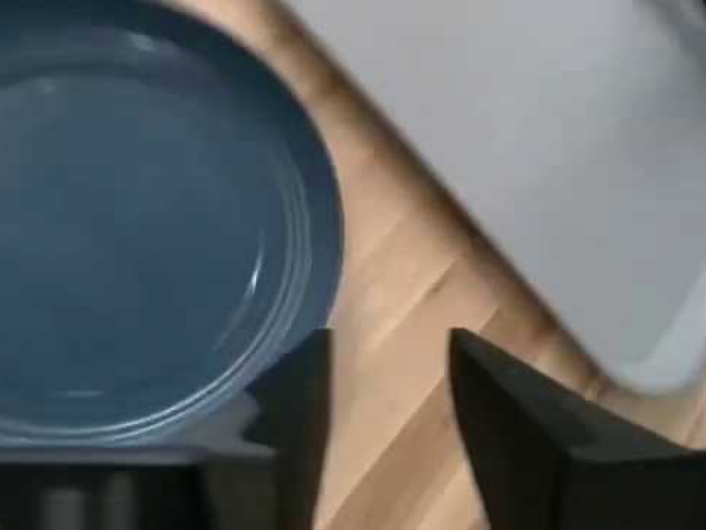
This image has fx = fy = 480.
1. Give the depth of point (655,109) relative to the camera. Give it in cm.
41.1 centimeters
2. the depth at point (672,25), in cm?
44.0 centimeters
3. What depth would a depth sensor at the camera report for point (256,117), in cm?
28.0 centimeters
